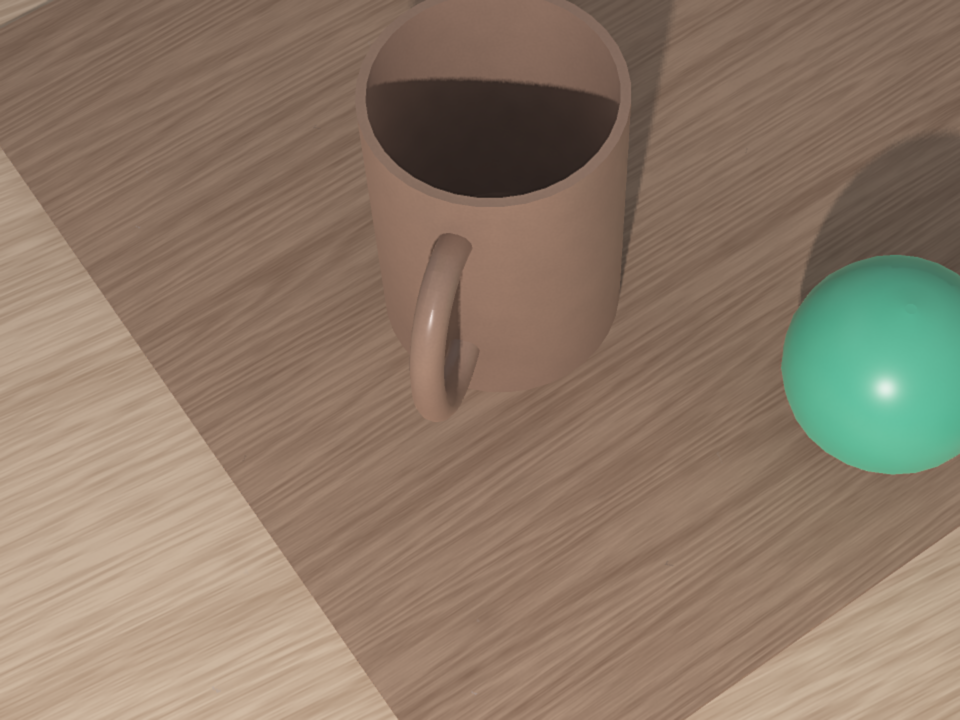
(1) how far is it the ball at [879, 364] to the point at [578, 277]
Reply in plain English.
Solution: It comes to 9.2 centimetres.
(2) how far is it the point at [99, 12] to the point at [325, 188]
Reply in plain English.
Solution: It comes to 11.9 centimetres.
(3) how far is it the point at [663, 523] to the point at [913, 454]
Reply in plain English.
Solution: It comes to 8.1 centimetres.
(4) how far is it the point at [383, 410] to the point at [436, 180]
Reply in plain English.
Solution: It comes to 8.0 centimetres.
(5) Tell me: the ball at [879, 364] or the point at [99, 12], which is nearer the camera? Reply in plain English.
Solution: The ball at [879, 364], I think.
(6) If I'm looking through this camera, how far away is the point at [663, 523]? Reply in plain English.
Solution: It's roughly 57.8 centimetres from the lens.
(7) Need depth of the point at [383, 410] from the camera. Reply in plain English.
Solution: Its depth is about 60.1 centimetres.
